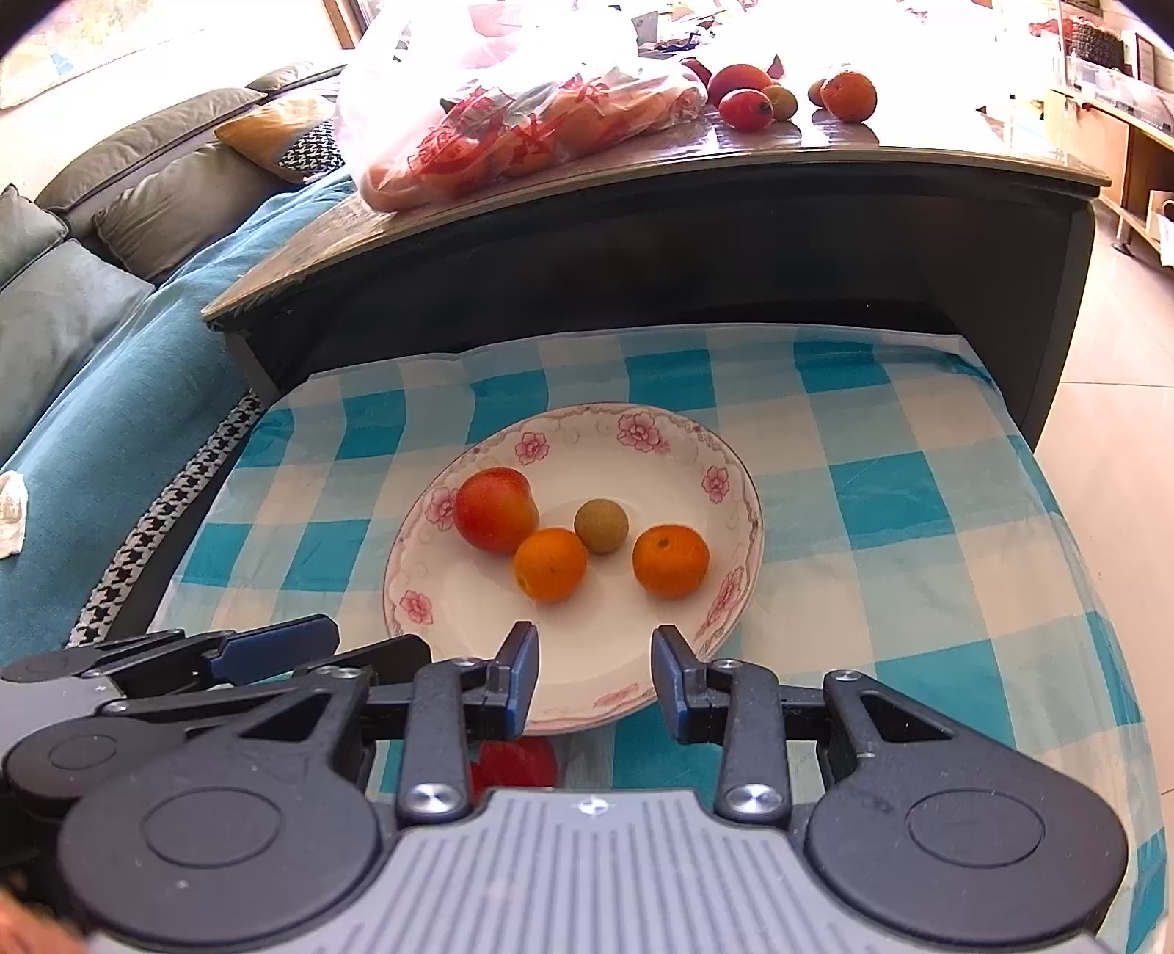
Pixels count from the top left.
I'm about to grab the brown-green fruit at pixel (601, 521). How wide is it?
2.4 cm
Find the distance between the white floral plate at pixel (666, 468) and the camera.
28.2 cm
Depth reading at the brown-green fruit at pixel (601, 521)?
25.8 cm
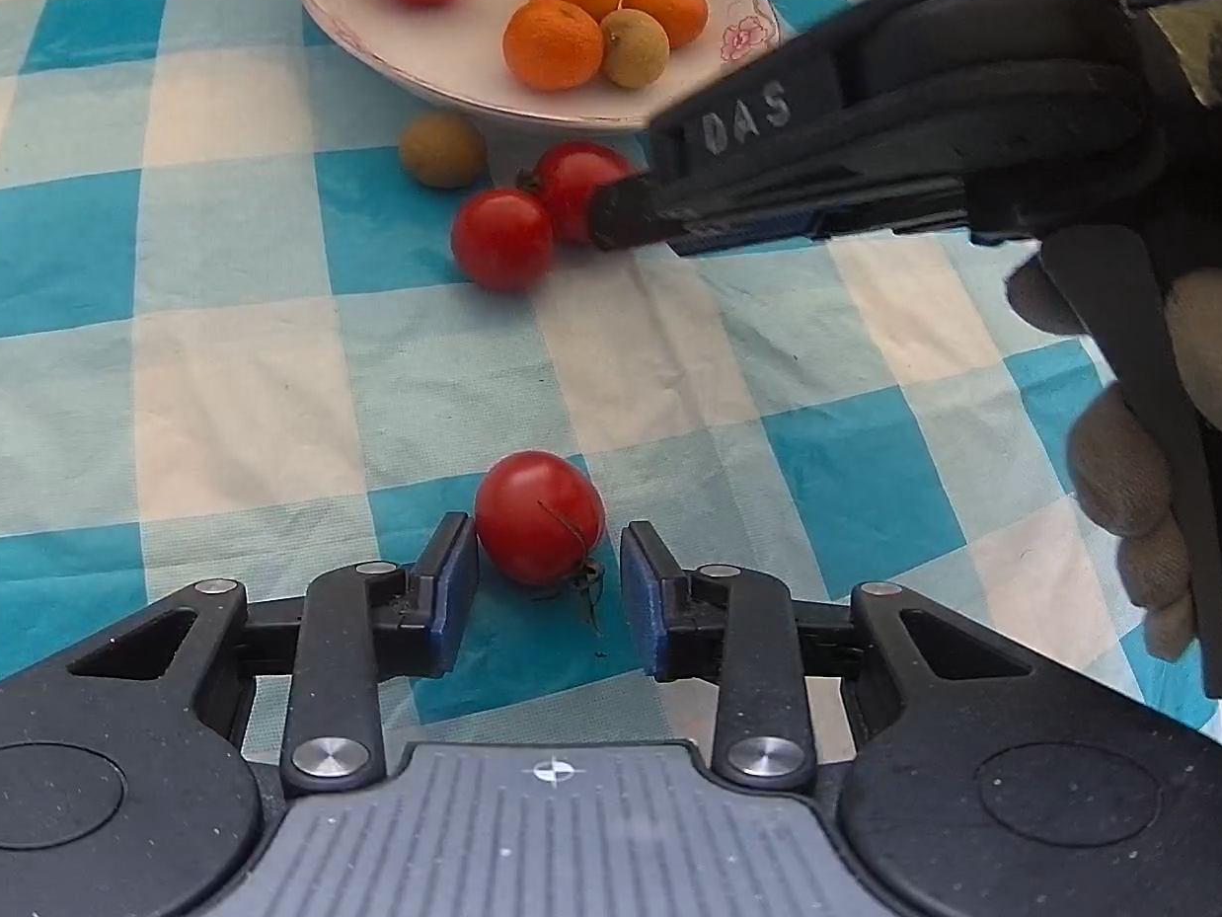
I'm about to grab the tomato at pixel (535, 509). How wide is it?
2.8 cm
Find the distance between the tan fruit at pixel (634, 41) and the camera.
23.6 cm
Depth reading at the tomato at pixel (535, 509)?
15.7 cm
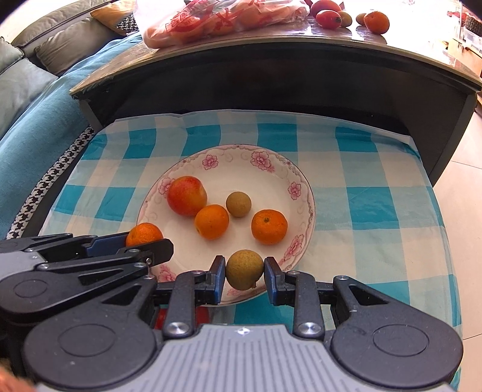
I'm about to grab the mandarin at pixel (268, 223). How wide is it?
3.3 cm
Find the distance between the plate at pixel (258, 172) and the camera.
25.6 cm
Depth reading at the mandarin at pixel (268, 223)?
19.9 cm
